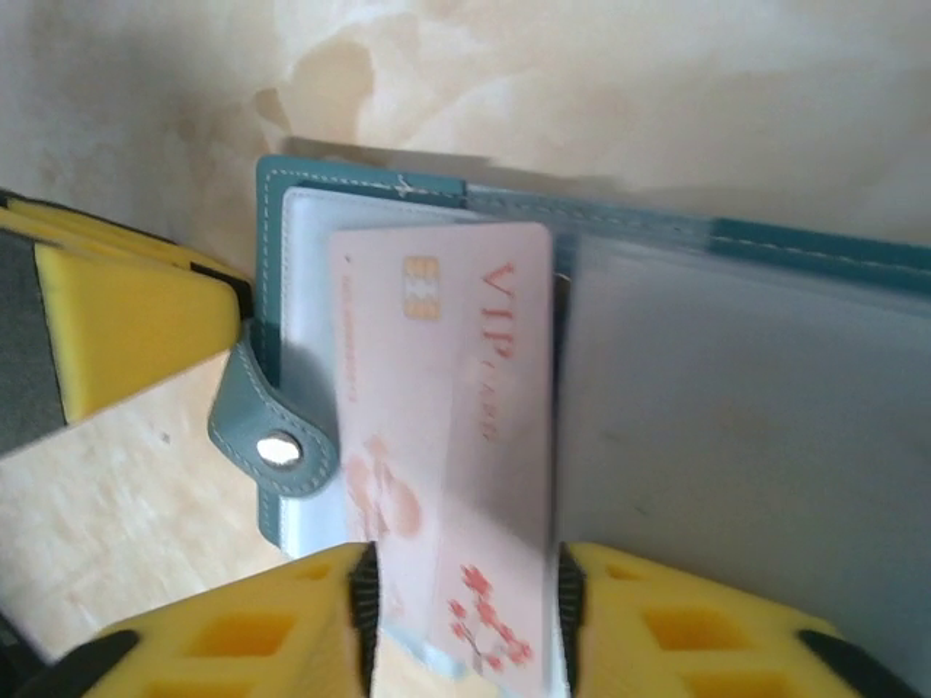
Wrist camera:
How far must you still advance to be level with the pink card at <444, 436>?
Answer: 2.2 cm from the fingertips.
